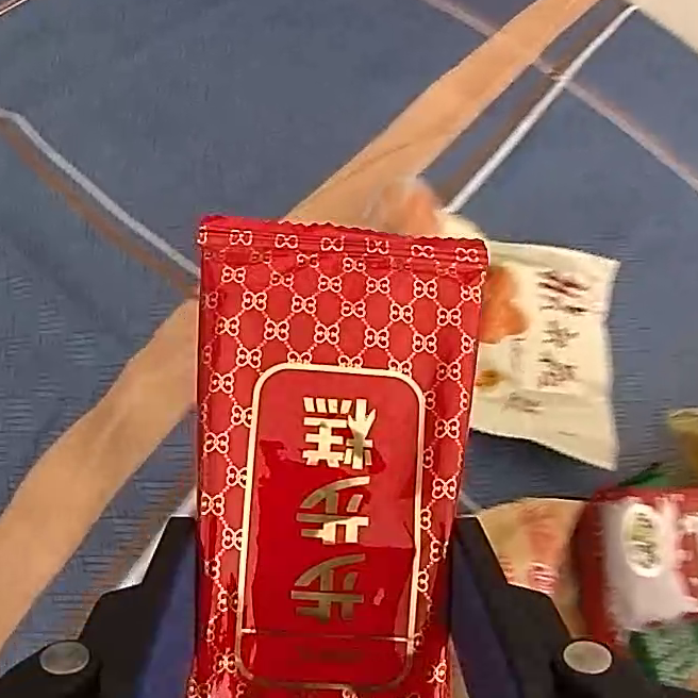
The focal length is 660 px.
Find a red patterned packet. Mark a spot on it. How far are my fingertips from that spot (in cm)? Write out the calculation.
Where the fingertips would meet: at (315, 538), depth ≈ 13.1 cm
Red patterned packet: at (334, 364), depth ≈ 12.1 cm
Forward = object depth − fingertip depth = 12.1 − 13.1 = -1.0 cm
Right of the fingertips ≈ 0.3 cm
Down from the fingertips ≈ -3.5 cm
Total distance = √(forward² + right² + down²) = √((-1.0)² + 0.3² + (-3.5)²) = 3.7 cm
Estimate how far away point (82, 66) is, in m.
0.257
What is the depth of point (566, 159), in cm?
28.3
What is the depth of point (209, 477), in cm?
11.5
